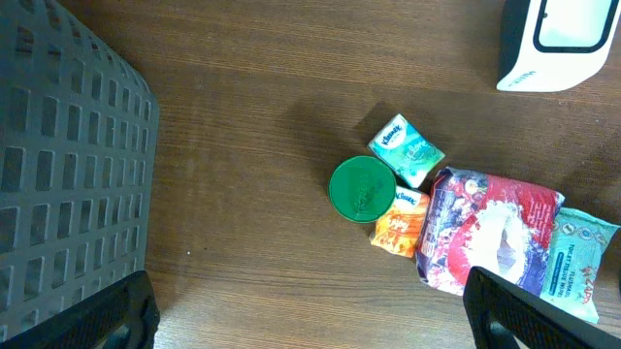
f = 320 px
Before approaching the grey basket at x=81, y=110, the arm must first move 18cm left and 1cm up.
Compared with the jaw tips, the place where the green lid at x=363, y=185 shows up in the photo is higher.
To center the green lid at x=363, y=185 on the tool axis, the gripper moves 5cm right and 7cm down.
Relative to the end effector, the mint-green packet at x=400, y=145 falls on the right.
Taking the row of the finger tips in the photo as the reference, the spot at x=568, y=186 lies above it.
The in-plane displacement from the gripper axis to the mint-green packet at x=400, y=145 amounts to 10cm right and 6cm down.
